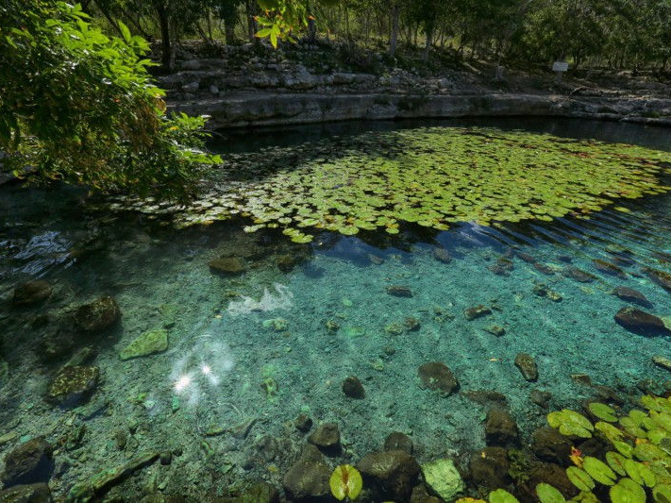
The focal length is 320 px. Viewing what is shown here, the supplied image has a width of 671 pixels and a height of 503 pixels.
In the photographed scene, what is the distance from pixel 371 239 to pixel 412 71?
75.2ft

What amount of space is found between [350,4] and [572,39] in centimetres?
1845

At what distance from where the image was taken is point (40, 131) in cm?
220

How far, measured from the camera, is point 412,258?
4845 millimetres

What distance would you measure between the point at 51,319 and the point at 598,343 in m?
5.89

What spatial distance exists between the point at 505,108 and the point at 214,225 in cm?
1943

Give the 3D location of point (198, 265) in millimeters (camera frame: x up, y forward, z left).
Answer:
(-199, 4537, 1928)

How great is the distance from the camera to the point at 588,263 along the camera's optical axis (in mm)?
4652

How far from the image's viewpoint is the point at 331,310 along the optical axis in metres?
3.83

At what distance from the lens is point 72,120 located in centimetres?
247

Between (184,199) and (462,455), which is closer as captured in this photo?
(462,455)

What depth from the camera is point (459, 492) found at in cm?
218

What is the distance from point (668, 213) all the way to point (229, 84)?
16214 millimetres

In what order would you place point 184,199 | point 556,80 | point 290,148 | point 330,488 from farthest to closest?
1. point 556,80
2. point 290,148
3. point 184,199
4. point 330,488

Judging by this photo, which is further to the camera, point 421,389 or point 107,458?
point 421,389

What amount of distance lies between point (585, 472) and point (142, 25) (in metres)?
29.7

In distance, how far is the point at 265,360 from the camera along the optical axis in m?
3.17

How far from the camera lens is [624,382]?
295 cm

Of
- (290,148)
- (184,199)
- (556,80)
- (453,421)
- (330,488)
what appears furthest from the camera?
(556,80)

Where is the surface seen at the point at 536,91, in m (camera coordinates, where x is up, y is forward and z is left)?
(13.62, 27.33, -17.08)

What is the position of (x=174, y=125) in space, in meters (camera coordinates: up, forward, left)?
(1.38, 3.55, 1.78)

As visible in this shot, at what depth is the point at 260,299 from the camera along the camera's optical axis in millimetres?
3960
